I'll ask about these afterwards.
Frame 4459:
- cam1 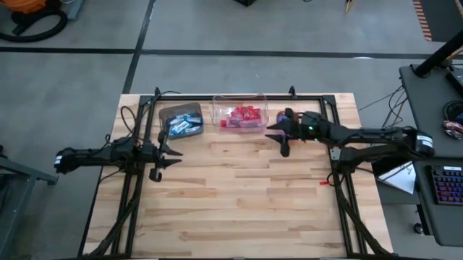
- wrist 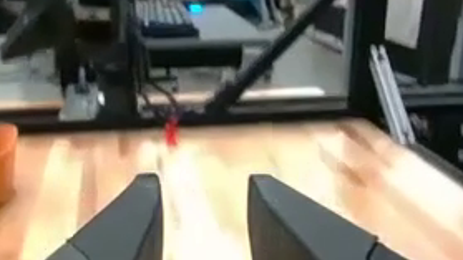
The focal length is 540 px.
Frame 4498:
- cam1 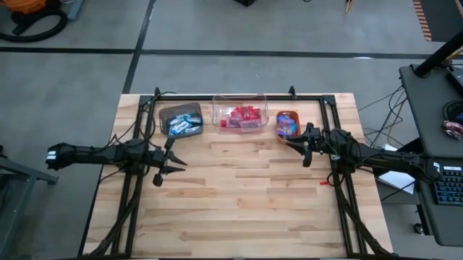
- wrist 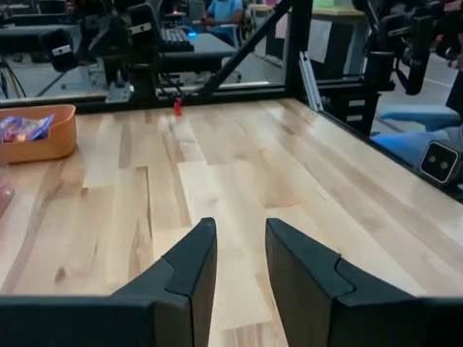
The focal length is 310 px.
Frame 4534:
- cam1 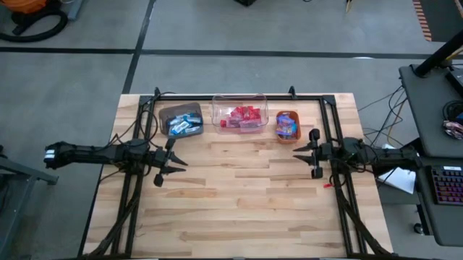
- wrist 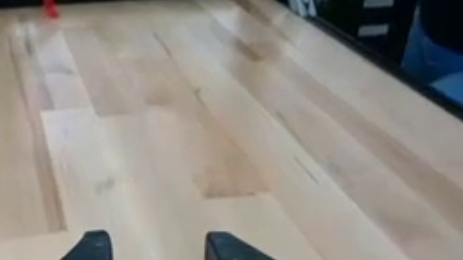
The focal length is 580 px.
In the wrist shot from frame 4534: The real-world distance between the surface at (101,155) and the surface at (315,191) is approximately 0.143 metres.
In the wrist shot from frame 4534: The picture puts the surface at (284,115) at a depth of 0.477 metres.
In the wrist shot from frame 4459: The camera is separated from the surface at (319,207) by 0.091 metres.
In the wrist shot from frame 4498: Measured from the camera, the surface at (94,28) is 0.474 metres away.
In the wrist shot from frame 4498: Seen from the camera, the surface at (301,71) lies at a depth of 0.725 metres.
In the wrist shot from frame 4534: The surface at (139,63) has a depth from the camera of 0.546 metres.
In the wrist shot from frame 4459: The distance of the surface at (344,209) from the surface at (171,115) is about 0.305 metres.
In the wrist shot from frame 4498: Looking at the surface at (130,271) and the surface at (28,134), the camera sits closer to the surface at (130,271).
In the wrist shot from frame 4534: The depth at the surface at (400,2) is 0.863 metres.
